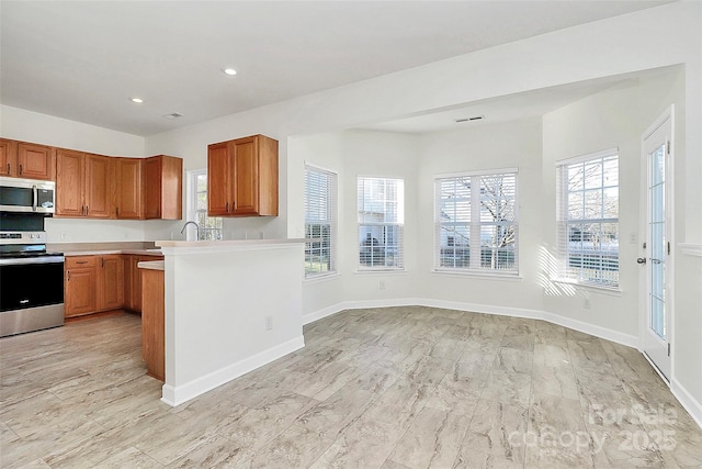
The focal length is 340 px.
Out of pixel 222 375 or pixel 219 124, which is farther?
pixel 219 124

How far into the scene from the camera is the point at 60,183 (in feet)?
15.4

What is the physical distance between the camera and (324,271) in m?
5.11

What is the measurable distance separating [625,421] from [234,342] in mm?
2887

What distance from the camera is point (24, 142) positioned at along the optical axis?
438 cm

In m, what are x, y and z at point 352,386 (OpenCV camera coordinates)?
(0.01, 1.21, 2.74)

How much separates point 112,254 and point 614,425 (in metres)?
5.96

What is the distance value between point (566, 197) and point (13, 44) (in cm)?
604

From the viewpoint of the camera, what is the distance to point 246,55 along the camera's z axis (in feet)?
10.2

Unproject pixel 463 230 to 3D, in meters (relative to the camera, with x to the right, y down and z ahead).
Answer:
(1.78, -0.07, 5.42)

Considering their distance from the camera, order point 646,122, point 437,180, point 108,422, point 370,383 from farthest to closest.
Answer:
1. point 437,180
2. point 646,122
3. point 370,383
4. point 108,422

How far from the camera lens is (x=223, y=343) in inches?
112

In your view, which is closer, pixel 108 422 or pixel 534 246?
pixel 108 422

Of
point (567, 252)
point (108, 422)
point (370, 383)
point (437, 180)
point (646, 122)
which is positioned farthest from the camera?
point (437, 180)

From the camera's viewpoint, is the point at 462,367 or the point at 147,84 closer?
the point at 462,367

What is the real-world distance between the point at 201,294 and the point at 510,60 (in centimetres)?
318

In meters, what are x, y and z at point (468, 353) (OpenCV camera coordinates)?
(1.19, 1.20, 3.46)

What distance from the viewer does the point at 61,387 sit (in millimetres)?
2705

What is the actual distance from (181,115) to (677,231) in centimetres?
546

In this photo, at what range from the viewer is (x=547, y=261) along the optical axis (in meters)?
4.68

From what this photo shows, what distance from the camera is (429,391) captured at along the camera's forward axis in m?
2.64

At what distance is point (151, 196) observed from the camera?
17.2ft

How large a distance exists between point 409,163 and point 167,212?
3.88 m
